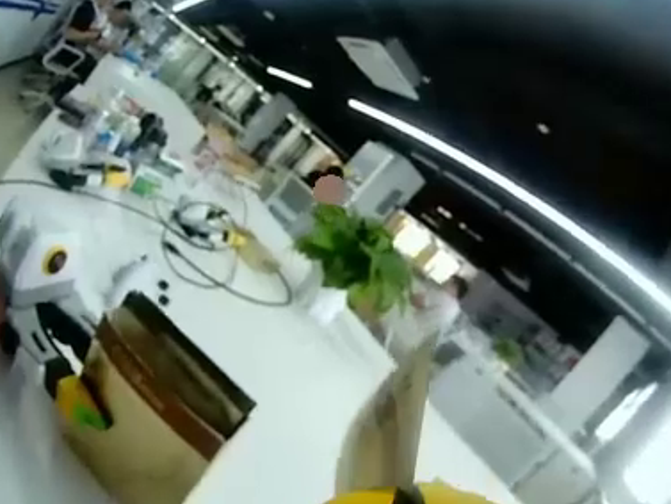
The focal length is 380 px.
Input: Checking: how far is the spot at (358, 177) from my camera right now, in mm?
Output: Close to 5827 mm.
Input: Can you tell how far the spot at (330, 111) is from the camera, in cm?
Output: Its depth is about 585.1 cm.
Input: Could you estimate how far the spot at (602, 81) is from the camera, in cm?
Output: Close to 197.4 cm.
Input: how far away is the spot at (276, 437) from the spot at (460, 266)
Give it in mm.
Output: About 5075 mm apart.
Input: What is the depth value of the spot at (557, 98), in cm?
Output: The depth is 251.9 cm.
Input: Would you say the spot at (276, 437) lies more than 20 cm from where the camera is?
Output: Yes
